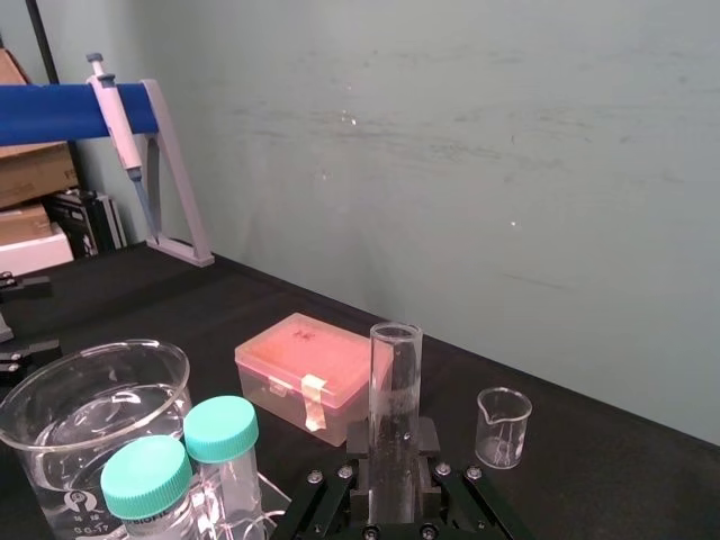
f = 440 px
Query: The point at (198,509) — depth?
Result: Looks like 219 mm.
Query: Can you tell how far the point at (298,99) is from the camera?
Result: 891 mm or so.
Query: Distance of the point at (602,119) from the lens?
Result: It's 570 mm away.
Query: How far does the point at (467,449) lie from the point of view of this shot?
Result: Somewhere near 358 mm.
Query: Please tell me the depth of the point at (559,516) as seen from the camera.
Result: Its depth is about 302 mm.
Query: Range to the point at (441,24)?
Result: Approximately 659 mm.
Query: how far away is the point at (126,138) from the camera in this shot
Result: I'd estimate 587 mm.
Query: Estimate the distance that separates the point at (467,449) and the point at (602,119).
Result: My estimate is 463 mm.
